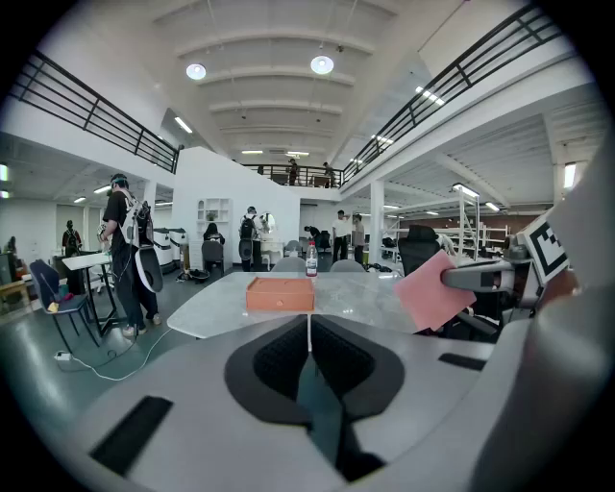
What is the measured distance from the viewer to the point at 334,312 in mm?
480

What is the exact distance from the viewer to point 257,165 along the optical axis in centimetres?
508.5

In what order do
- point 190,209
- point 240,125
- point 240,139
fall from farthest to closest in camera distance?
1. point 240,139
2. point 240,125
3. point 190,209

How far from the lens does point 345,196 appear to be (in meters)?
4.924

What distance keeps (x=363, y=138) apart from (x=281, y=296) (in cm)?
681.9

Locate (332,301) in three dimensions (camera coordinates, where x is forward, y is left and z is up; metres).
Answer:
(0.569, -0.102, -0.231)

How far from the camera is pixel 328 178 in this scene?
5358 mm

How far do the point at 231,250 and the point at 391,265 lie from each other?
400.2 centimetres

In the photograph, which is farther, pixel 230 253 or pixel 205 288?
pixel 230 253

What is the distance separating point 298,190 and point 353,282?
4730 mm

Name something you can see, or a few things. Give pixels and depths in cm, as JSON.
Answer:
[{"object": "cloth", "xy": [433, 288], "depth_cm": 18.5}, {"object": "box", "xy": [281, 292], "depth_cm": 48.8}]

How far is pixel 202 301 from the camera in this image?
49.0 cm

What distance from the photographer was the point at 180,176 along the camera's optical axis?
3225 millimetres

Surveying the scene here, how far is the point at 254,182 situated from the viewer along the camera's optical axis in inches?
142.92

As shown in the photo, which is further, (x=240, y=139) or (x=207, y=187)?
(x=240, y=139)

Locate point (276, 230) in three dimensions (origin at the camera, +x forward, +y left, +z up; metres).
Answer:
(3.777, 0.816, 0.398)

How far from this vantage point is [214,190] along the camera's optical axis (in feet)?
11.212

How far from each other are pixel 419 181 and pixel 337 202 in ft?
9.906
